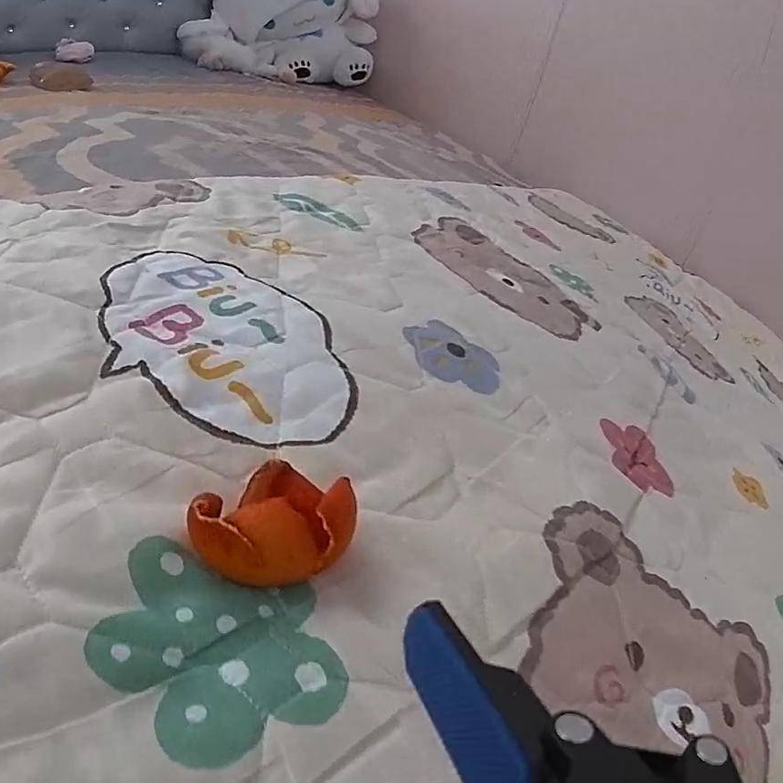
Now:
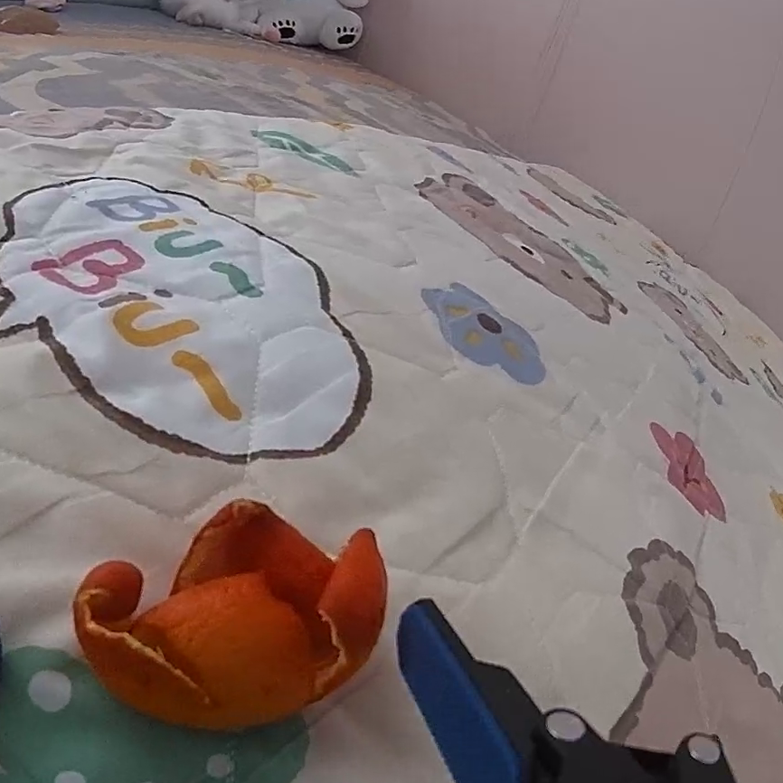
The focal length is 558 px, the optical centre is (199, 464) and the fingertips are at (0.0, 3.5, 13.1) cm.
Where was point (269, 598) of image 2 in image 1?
[290, 508]
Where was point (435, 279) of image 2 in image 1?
[415, 318]
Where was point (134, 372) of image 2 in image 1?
[204, 395]
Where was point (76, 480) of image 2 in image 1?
[176, 458]
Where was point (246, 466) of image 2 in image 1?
[276, 450]
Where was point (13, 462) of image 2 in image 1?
[138, 448]
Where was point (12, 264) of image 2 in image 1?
[115, 323]
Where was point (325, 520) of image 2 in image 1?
[325, 477]
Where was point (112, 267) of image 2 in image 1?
[182, 324]
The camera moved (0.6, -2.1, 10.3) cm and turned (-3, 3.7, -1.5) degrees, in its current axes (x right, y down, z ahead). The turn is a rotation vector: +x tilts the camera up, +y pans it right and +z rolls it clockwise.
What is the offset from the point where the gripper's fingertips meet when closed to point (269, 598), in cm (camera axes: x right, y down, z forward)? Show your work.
Same point in image 1: (290, 508)
Lens distortion: small
Corrected for the turn = (290, 508) rotated by (3, -3.7, 1.5) degrees = (252, 480)
Disparity in y = 480 - 598 = -118 px
Pixels from centre = 480 - 464 = 16 px
Depth = (focal length × move down - pixels from centre × move ahead) / disparity = (558 × (-2.1) - 16 × 10.3) / (-118) = (-1171.8 - 164.8) / (-118) = -1336.6 / (-118) = 11.3 cm
Right of the camera = (x - centre x) × depth / focal length = (269 - 199) × 11.3 / 558 = 1.4 cm
Down from the camera = (y - centre y) × depth / focal length = (598 - 464) × 11.3 / 558 = 2.7 cm
Offset = (right, down, depth) - fingertips = (1.4, 2.7, 11.3) - (0.0, 3.5, 13.1) = (1.4, -0.8, -1.8) cm
Between the fingers? maybe
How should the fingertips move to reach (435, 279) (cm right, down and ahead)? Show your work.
Same point in image 1: (415, 318)
Lens distortion: significant, but it mostly cancels in the depth
Corrected for the turn = (415, 318) rotated by (3, -3.7, 1.5) degrees = (381, 295)
Disparity in x = 381 - 435 = -54 px
Pixels from centre = 381 - 199 = 182 px
Depth = (focal length × move right - pixels from centre × move ahead) / disparity = (558 × 0.6 - 182 × 10.3) / (-54) = (334.8 - 1874.6) / (-54) = -1539.8 / (-54) = 28.5 cm
Right of the camera ≈ 13.4 cm
Down from the camera ≈ -10.5 cm
Offset = (right, down, depth) - fingertips = (13.4, -10.5, 28.5) - (0.0, 3.5, 13.1) = (13.4, -14.0, 15.4) cm
Between the fingers? no
